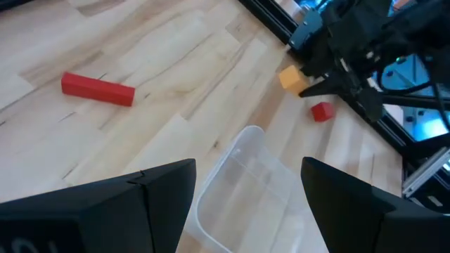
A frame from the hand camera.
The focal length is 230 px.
[request] Determine the physical width of the red cube @ x=322, y=109. Answer in cm.
[reply] 4.2
[request] Okay, the red cube @ x=322, y=109 versus the orange-yellow block @ x=294, y=81: which one's closer to the camera?
[reply] orange-yellow block
[request] What distance separates the red wedge block @ x=85, y=87 from the camera in cm?
[reply] 25.8
